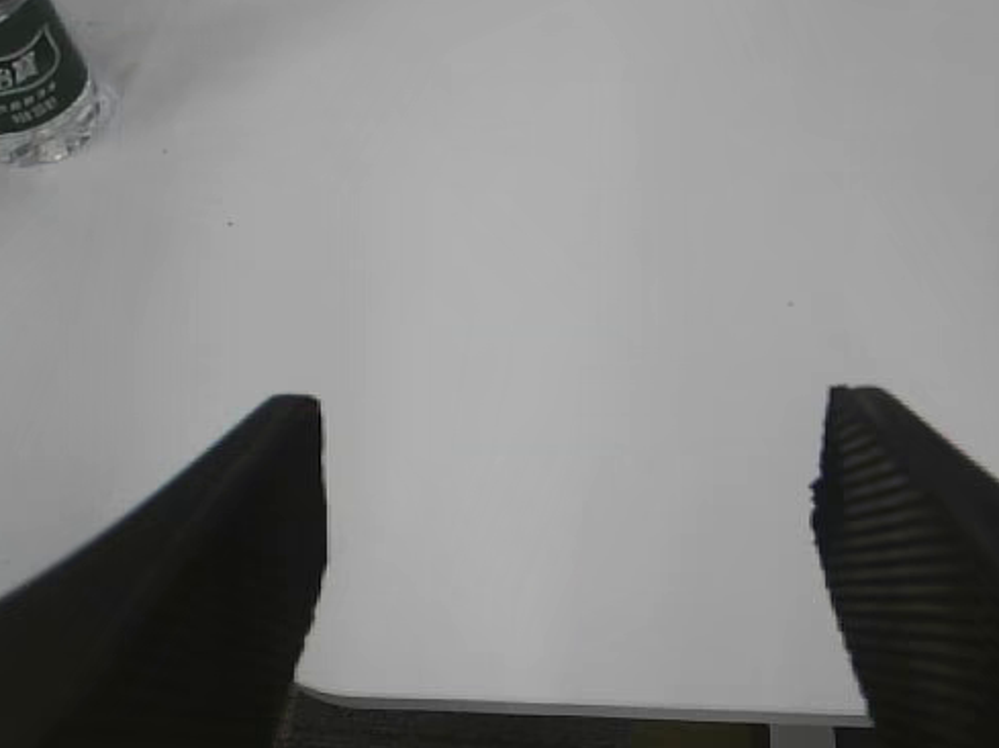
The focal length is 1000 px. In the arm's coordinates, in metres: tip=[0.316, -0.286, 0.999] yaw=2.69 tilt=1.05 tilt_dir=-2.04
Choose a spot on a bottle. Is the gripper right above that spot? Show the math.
Bottle: pixel (7, 68)
Where the gripper would land: below the picture
Error right in the picture ≈ -0.207 m
Error up in the picture ≈ 0.239 m
Picture right, in the arm's axes = (cos(yaw), sin(yaw)) = (cos(2.69), sin(2.69)) = (-0.900, 0.436)
Picture up, in the arm's axes = (-sin(yaw), cos(yaw)) = (-0.436, -0.900)
Move = error right × picture right + error up × picture up = -0.207 × (-0.900, 0.436) + 0.239 × (-0.436, -0.900) = (0.082, -0.305) m
New position = tip + move = (0.316, -0.286) + (0.082, -0.305) = (0.398, -0.591) m
Distance to move = √(0.082² + (-0.305)²) = 0.316 m
Lined up (within 0.02 m)? 0.316 ≥ 0.02, so no
